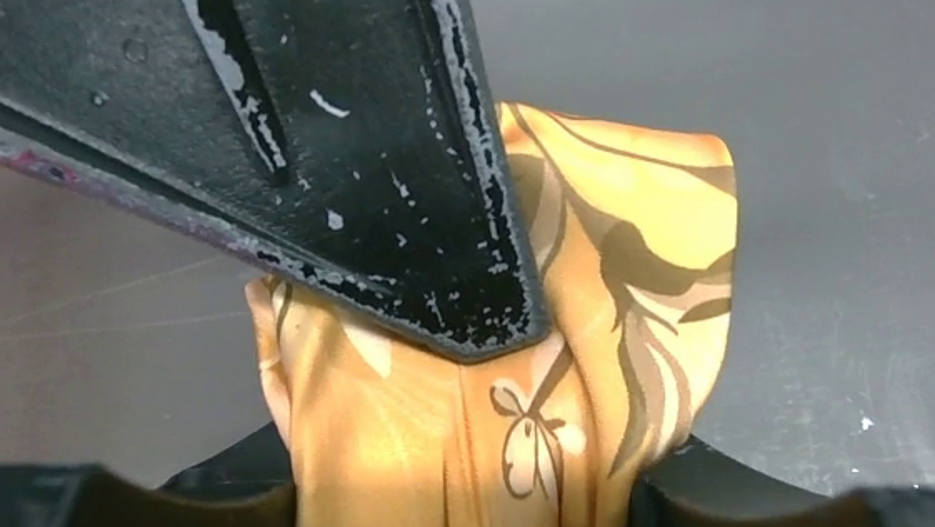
L/R offset to the fabric at pixel (x=462, y=522): left: 0.2 cm
